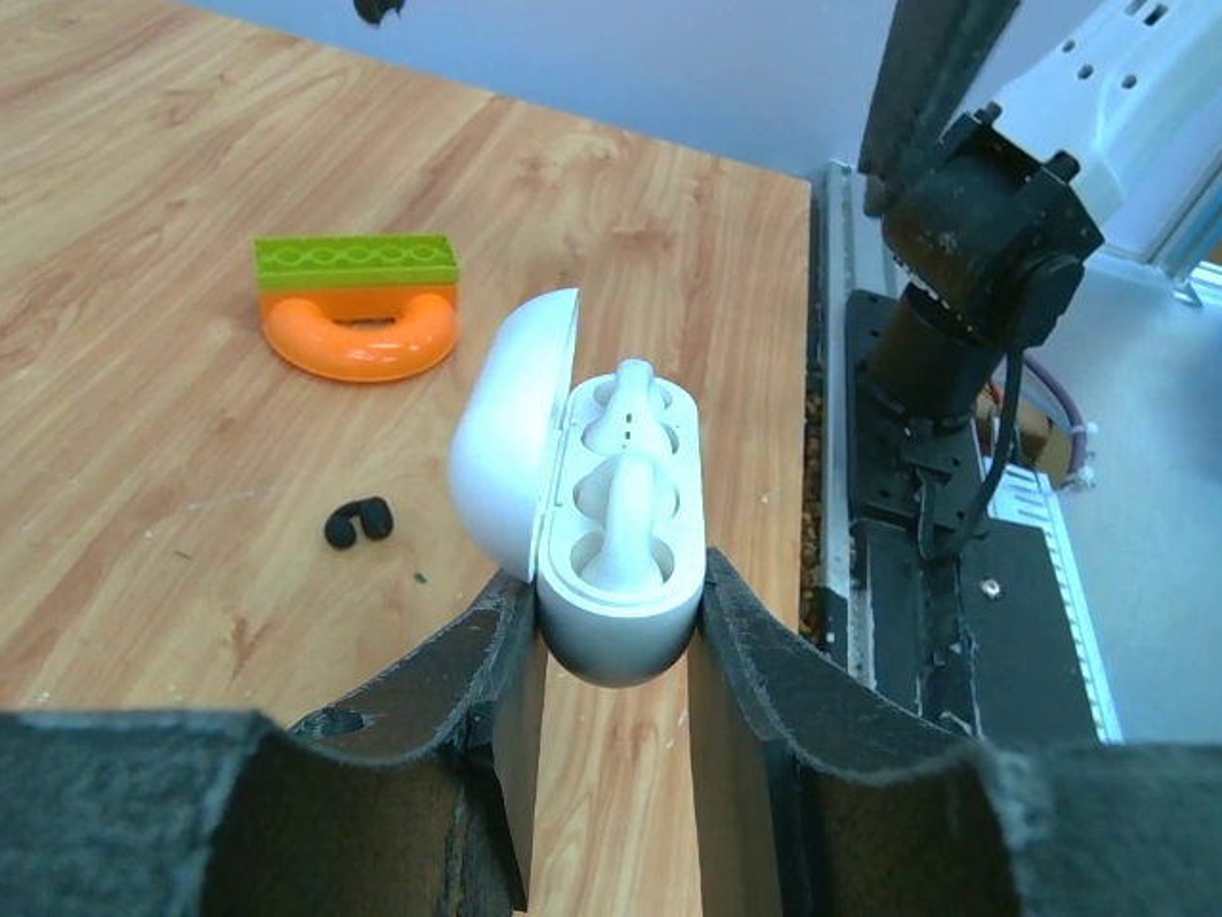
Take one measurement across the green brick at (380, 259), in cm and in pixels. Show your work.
Physical size ≈ 9.4 cm
Opposite edges: (257, 265), (455, 256)
Size in pixels = √((455 − 257)² + (265 − 256)²) = 198 px
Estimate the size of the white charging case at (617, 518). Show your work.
Physical size ≈ 5.0 cm
Opposite edges: (493, 345), (692, 623)
Size in pixels = √((692 − 493)² + (623 − 345)²) = 342 px
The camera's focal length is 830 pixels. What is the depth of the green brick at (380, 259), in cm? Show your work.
Depth = focal length × physical size / size in pixels = 830 × 9.4 / 198 = 39.4 cm
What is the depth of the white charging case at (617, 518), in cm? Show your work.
Depth = focal length × physical size / size in pixels = 830 × 5.0 / 342 = 12.1 cm
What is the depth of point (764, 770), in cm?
6.8
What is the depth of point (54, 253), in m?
0.410
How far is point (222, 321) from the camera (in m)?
0.401
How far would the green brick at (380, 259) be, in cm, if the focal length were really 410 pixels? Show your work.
Depth = focal length × physical size / size in pixels = 410 × 9.4 / 198 = 19.5 cm
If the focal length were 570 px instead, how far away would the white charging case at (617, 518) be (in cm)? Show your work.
Depth = focal length × physical size / size in pixels = 570 × 5.0 / 342 = 8.3 cm
